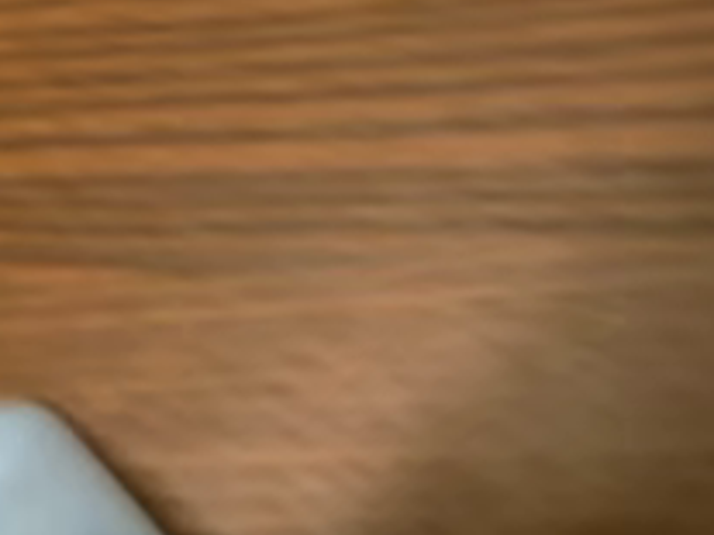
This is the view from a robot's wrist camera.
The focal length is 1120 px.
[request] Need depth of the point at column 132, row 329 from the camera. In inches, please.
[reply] 5.7 inches
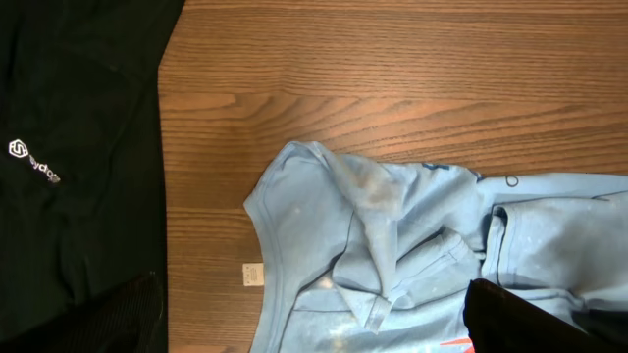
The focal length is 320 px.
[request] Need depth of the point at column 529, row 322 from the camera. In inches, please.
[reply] 2.7 inches
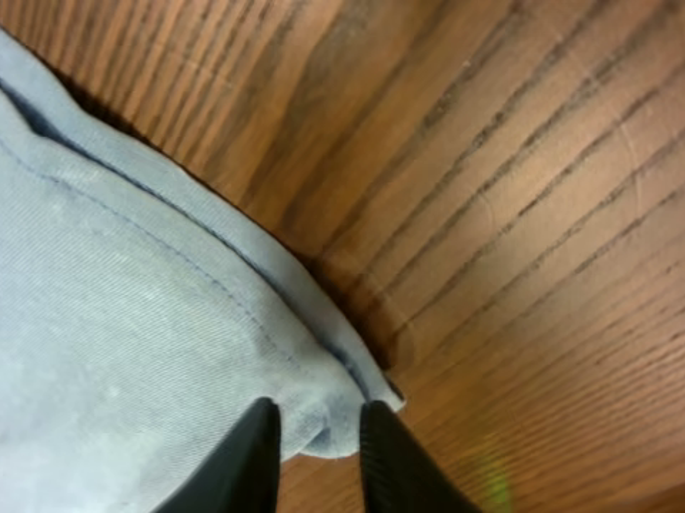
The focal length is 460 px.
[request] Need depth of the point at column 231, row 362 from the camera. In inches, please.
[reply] 5.2 inches
